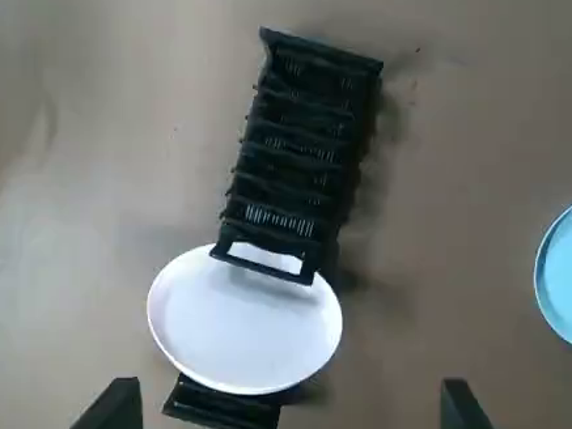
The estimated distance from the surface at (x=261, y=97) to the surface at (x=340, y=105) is 3 in.
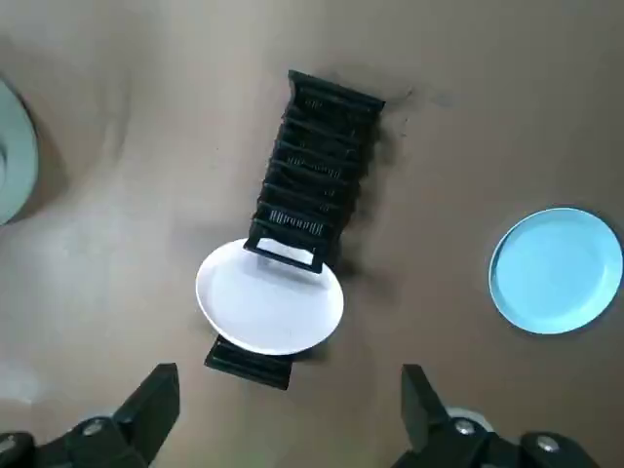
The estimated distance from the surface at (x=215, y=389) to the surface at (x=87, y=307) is 9 in.
